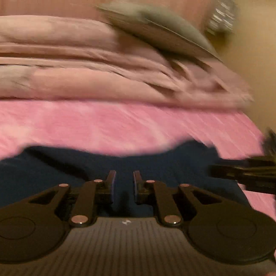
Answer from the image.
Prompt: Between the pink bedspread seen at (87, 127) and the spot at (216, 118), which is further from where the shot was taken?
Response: The spot at (216, 118)

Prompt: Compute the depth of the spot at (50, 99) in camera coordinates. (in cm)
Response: 29 cm

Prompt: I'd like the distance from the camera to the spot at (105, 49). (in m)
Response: 0.34 m

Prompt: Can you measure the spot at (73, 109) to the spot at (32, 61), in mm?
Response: 151 mm

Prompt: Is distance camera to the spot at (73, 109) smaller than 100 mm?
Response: No

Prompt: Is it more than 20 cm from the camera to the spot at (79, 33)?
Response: Yes

